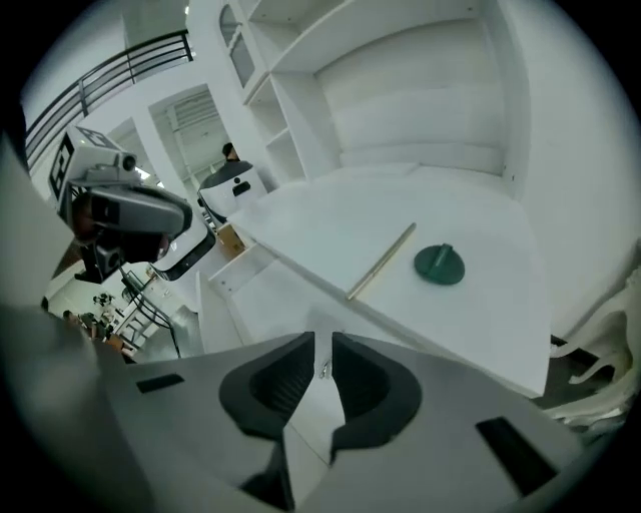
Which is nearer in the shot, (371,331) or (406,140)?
(371,331)

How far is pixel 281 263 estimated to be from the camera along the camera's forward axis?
46.6 centimetres

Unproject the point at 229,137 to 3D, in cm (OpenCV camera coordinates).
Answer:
(-115.5, -150.2, 142.2)

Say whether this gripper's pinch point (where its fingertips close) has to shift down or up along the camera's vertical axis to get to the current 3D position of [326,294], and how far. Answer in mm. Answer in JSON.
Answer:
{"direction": "down", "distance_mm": 28}

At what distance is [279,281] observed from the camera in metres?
0.405

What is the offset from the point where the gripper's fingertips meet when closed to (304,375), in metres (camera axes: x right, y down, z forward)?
(-0.005, 0.029, -0.017)

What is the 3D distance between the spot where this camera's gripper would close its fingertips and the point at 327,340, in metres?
0.172

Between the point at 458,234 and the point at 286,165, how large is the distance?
2.895 feet

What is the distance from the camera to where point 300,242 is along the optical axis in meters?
0.264

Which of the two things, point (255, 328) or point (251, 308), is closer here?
point (255, 328)

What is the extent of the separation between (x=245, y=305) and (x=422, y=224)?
434 mm

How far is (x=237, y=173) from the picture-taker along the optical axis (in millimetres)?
1082

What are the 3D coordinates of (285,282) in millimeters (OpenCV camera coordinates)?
(-97, 65, 396)

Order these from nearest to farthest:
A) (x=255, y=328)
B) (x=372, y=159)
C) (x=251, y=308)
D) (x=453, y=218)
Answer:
(x=453, y=218)
(x=255, y=328)
(x=251, y=308)
(x=372, y=159)

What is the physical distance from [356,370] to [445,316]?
0.094m

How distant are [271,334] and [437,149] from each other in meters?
0.733

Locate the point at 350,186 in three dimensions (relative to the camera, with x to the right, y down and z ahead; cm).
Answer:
(8.4, -21.5, 43.1)

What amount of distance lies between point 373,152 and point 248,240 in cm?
63.0

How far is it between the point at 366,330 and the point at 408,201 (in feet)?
0.844

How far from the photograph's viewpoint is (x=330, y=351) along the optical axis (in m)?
0.234

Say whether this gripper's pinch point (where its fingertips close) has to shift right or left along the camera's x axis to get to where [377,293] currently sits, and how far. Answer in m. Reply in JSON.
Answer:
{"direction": "right", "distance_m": 0.063}

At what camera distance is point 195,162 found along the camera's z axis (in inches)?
141.30

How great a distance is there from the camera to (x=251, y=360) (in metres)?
0.062

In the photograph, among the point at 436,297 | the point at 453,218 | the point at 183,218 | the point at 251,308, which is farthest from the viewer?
the point at 251,308

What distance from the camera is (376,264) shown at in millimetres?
175

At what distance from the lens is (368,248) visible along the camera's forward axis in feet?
0.656

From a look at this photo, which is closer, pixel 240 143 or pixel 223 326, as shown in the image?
pixel 223 326
